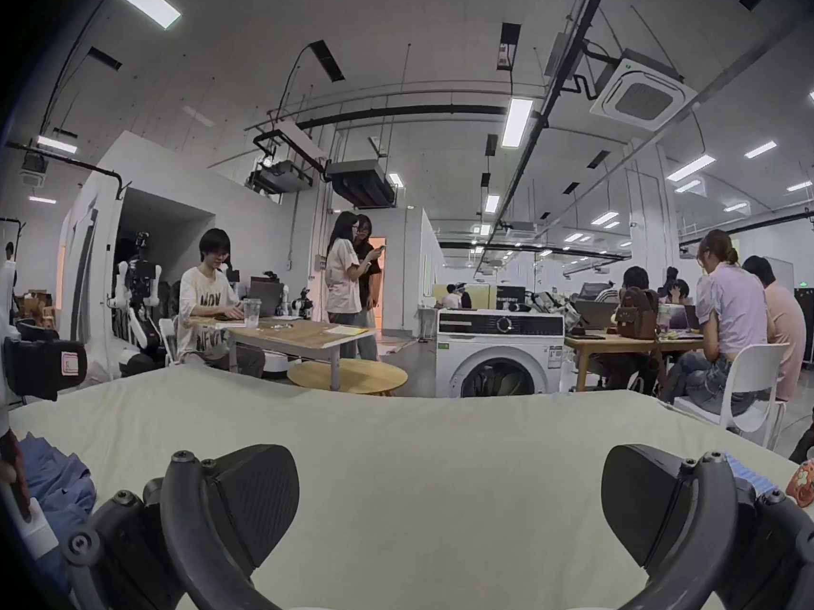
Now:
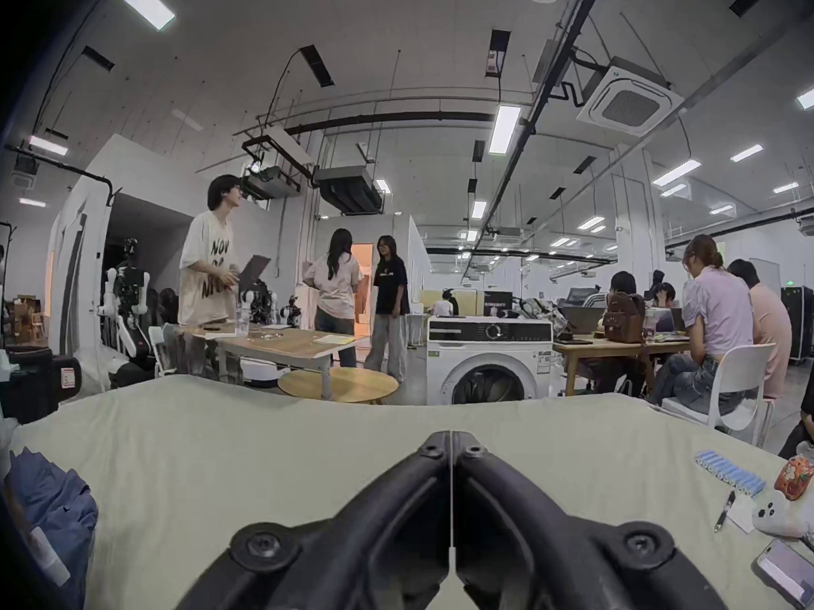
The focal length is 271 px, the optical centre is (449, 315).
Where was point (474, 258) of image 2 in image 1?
[487, 253]
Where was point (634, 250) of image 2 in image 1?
[648, 246]
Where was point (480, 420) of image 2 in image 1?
[488, 415]
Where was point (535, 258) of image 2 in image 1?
[548, 253]
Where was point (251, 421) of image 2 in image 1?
[256, 411]
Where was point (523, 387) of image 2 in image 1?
[534, 381]
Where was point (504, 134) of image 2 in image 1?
[517, 128]
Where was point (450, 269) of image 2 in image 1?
[463, 264]
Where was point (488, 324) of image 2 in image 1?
[499, 317]
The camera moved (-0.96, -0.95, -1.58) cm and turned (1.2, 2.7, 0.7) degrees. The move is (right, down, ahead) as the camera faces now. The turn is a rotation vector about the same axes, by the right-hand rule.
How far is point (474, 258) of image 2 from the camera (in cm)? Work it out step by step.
Same point in image 1: (487, 253)
Lens distortion: small
Without the rotation = (487, 253) rotated by (-1.2, -2.7, -0.7) degrees = (473, 259)
Shift in x = 473 − 474 = -1 px, too small to triangulate
Depth ≈ 783.9 cm
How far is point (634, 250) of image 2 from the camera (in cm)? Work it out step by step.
Same point in image 1: (648, 246)
Lens distortion: too large to triangulate
Depth ≈ 529.0 cm
